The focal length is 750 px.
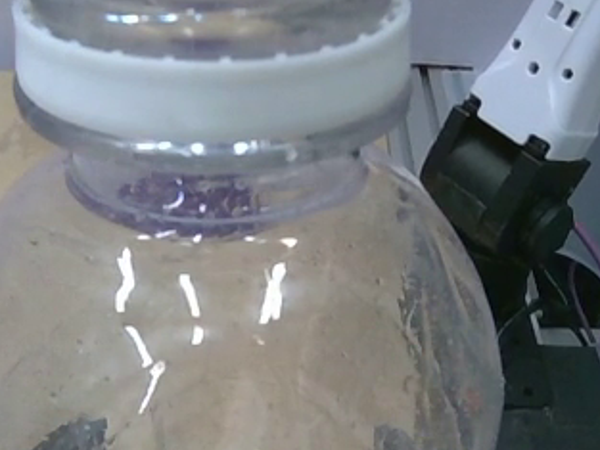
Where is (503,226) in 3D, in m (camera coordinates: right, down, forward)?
(0.114, 0.002, 0.426)

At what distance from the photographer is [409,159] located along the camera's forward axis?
0.65m

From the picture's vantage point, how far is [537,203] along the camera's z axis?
0.43m

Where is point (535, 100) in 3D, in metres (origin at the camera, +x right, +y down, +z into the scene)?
(0.125, -0.065, 0.410)

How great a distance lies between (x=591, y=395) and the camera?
0.48m

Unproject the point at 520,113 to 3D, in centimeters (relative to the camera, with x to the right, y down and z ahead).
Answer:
(11.9, -5.9, 41.6)

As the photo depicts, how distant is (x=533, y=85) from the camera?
410mm

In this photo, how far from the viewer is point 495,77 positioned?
42.5 cm

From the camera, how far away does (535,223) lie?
1.413 ft

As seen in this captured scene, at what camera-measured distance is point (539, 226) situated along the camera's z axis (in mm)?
429

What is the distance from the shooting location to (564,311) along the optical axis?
0.53 metres

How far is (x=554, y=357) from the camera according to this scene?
19.64 inches
